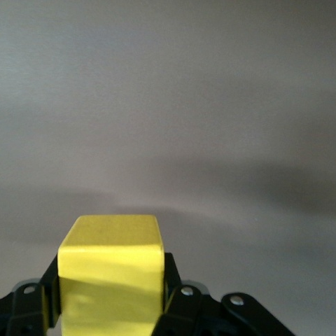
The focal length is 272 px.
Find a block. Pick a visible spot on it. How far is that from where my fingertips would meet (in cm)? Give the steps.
Where the fingertips would meet: at (117, 267), depth ≈ 16.4 cm
Block: at (111, 269), depth ≈ 12.8 cm
Ahead = object depth − fingertip depth = 12.8 − 16.4 = -3.6 cm
Right of the fingertips ≈ 0.0 cm
Down from the fingertips ≈ -1.2 cm
Total distance = √(ahead² + right² + down²) = √((-3.6)² + 0.0² + (-1.2)²) = 3.8 cm
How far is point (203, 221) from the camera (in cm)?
23.2
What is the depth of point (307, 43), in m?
0.207
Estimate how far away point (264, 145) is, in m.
0.220
